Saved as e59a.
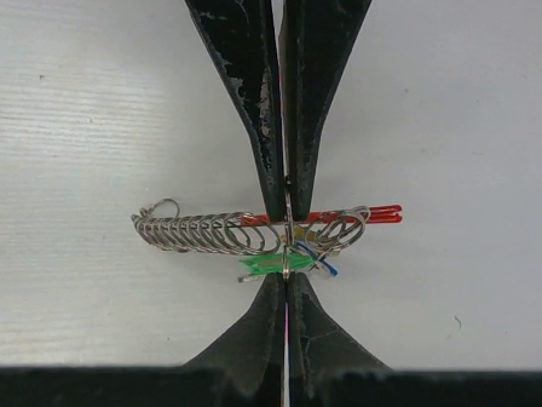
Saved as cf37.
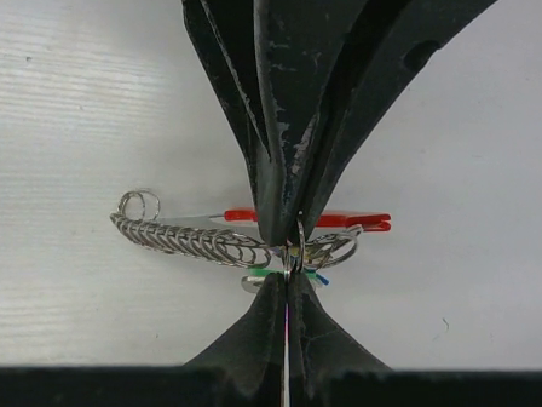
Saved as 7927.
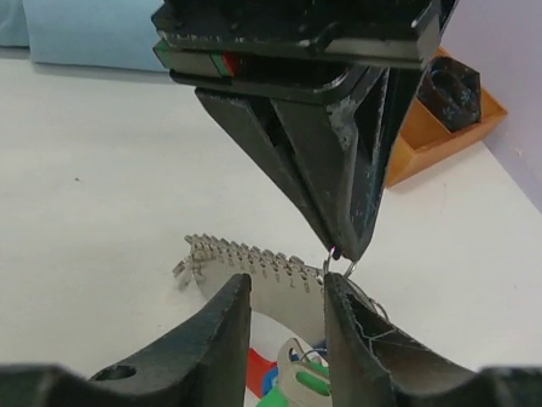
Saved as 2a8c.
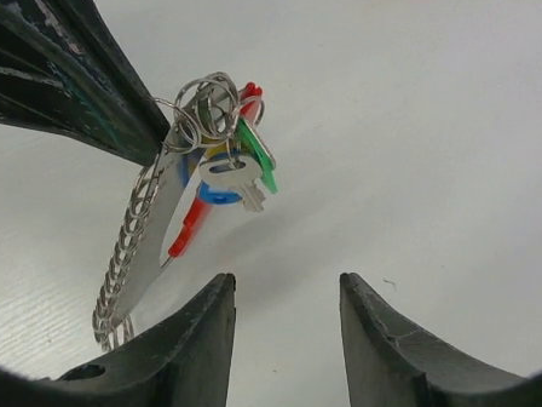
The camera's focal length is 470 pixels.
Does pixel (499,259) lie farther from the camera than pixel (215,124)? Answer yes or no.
Yes

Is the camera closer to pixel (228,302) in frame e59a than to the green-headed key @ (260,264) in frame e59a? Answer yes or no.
No

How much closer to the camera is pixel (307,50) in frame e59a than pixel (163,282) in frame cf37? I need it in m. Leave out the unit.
0.174

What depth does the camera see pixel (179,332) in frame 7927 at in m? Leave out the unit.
0.096

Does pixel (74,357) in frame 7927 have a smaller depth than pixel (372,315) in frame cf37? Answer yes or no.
Yes

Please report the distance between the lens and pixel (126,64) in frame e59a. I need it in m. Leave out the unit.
0.294

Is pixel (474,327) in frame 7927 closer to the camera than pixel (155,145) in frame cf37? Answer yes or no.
No

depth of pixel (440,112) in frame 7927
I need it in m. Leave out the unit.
0.497

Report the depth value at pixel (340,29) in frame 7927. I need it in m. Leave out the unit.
0.093

